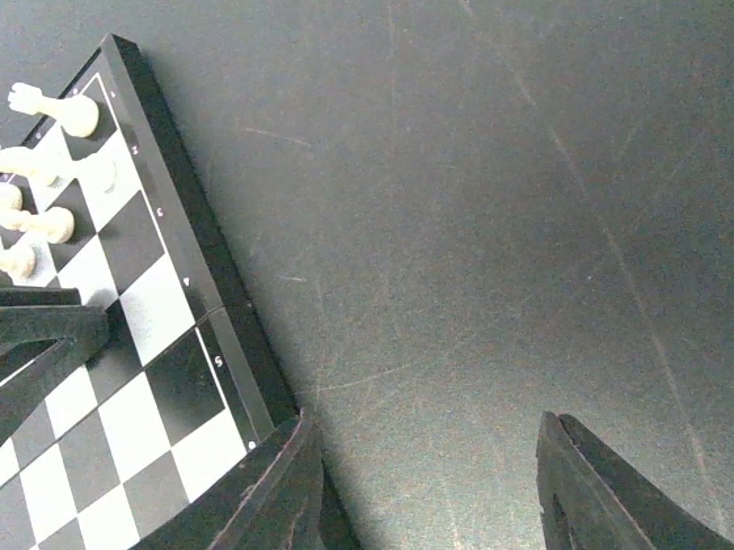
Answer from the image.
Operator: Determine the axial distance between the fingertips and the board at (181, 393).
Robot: Still 0.07 metres.
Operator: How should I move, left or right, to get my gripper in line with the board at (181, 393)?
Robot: Going by the photo, left.
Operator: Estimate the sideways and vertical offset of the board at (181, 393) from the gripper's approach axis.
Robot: Shift 0.09 metres left and 0.05 metres down.
